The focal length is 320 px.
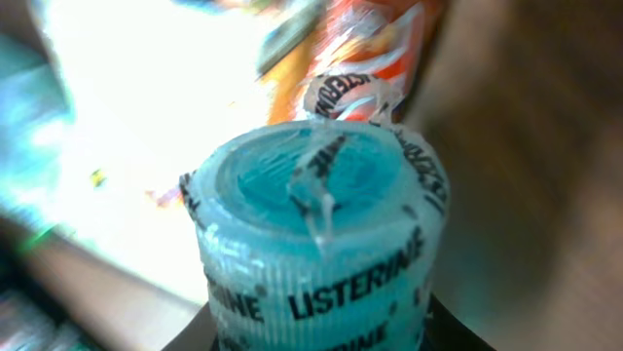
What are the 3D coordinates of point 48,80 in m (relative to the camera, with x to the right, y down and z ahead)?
(-0.162, -0.058, 0.195)

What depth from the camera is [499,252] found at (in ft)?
0.450

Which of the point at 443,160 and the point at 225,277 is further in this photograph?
the point at 443,160

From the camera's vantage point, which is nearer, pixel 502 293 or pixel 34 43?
pixel 502 293

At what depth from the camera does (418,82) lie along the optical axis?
0.122m

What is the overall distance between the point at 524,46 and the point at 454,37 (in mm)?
22

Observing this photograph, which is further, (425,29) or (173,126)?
(173,126)

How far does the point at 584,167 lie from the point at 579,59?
0.038 metres

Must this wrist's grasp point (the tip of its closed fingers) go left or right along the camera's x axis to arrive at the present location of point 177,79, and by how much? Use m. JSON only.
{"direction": "left", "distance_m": 0.046}

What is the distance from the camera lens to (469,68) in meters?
0.113

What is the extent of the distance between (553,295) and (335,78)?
13.5cm

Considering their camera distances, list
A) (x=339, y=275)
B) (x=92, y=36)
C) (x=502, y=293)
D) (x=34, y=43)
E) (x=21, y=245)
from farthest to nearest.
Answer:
(x=21, y=245)
(x=34, y=43)
(x=502, y=293)
(x=92, y=36)
(x=339, y=275)

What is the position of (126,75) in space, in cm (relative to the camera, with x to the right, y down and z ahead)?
(-7.0, -3.8, 12.0)

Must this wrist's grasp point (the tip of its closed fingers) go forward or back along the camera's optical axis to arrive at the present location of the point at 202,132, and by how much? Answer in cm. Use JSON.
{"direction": "forward", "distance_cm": 3.0}

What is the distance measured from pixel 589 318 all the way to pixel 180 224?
0.191 metres

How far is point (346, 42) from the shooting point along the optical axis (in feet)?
0.289

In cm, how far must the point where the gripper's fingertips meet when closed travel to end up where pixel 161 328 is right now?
25.6

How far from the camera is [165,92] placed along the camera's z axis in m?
0.117

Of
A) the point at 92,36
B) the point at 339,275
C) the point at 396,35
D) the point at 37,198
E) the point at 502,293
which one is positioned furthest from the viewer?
the point at 37,198

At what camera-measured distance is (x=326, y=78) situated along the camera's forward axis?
9.0 centimetres

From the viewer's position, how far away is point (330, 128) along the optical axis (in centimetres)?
7.1

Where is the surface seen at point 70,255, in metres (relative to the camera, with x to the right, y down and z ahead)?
(-0.224, 0.077, 0.294)

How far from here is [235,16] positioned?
9.5 centimetres

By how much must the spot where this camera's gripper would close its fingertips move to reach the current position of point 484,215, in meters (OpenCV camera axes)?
(0.075, -0.017, 0.038)

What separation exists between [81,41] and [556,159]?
0.604ft

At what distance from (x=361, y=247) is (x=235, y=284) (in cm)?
2.1

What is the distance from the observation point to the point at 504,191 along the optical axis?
0.126 meters
